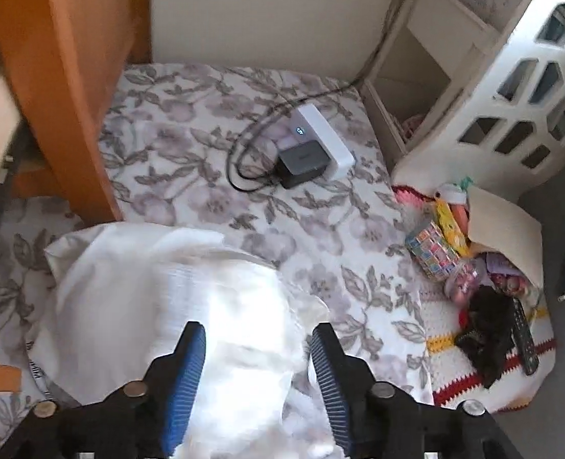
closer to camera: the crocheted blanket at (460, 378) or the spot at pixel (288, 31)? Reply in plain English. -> Of the crocheted blanket at (460, 378) and the spot at pixel (288, 31), nearest the camera position is the crocheted blanket at (460, 378).
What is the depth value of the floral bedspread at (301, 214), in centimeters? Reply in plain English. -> The floral bedspread at (301, 214) lies at roughly 41.3 centimeters from the camera.
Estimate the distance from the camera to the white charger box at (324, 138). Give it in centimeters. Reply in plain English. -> The white charger box at (324, 138) lies at roughly 42.5 centimeters from the camera.
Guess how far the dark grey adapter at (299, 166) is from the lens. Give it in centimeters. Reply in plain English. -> Seen from the camera, the dark grey adapter at (299, 166) lies at a depth of 40.1 centimeters.
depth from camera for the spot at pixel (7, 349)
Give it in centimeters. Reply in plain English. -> The camera sees the spot at pixel (7, 349) at a depth of 23.6 centimeters.
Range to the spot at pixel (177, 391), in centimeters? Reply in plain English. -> Along the camera's viewing axis, the spot at pixel (177, 391) is 7.5 centimeters out.
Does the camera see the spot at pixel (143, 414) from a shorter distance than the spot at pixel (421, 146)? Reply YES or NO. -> YES
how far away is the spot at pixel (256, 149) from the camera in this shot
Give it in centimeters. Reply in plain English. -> The z-distance from the camera to the spot at pixel (256, 149) is 44.4 centimeters.
